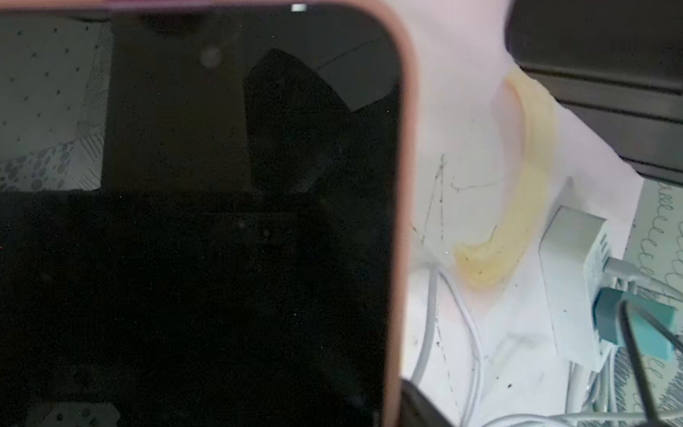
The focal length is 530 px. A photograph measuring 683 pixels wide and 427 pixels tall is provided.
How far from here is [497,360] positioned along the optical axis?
49.5 cm

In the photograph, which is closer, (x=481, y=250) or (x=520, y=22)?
(x=520, y=22)

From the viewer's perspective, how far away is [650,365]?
0.78m

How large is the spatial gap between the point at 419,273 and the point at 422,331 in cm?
4.2

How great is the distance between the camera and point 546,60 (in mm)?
370

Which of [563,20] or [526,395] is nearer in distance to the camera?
[563,20]

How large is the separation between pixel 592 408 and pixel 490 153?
449 millimetres

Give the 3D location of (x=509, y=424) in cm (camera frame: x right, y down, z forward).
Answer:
(12.6, 15.7, 54.3)

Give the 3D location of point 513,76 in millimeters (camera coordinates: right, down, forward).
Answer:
(109, -89, 398)

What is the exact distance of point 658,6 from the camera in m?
0.33

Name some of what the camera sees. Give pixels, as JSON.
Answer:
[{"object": "phone", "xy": [161, 264]}]

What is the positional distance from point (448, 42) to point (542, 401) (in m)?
0.39

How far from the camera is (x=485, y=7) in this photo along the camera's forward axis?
0.35 meters

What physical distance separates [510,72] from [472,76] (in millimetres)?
51

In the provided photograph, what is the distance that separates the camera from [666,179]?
25.24 inches

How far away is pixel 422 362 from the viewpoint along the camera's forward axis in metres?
0.39

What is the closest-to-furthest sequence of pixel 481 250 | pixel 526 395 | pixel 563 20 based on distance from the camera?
pixel 563 20
pixel 481 250
pixel 526 395

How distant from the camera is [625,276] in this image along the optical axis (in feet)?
1.77
